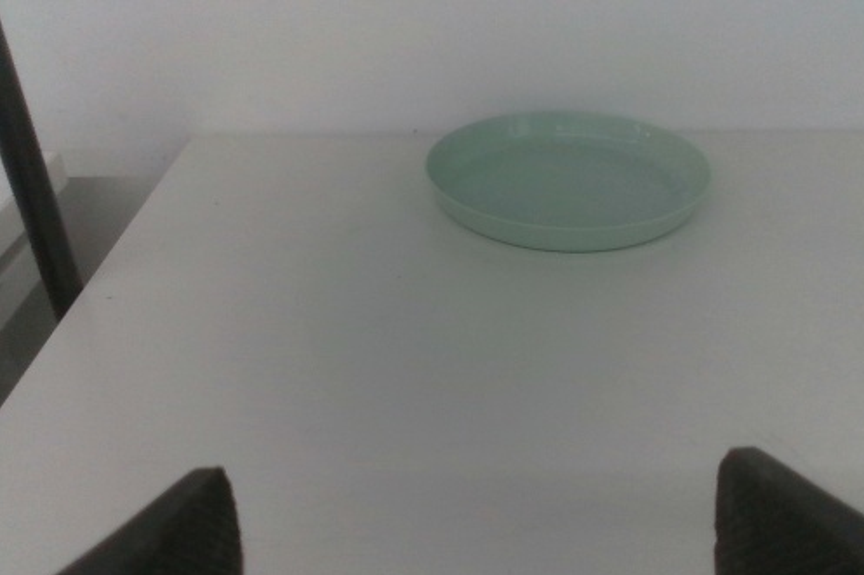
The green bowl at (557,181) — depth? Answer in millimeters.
~545 millimeters.
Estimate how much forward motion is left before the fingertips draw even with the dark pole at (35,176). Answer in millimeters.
~305 millimeters.
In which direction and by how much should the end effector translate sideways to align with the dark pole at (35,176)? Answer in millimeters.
219 millimeters to the left.
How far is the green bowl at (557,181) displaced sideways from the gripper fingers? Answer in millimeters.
65 millimeters to the right.
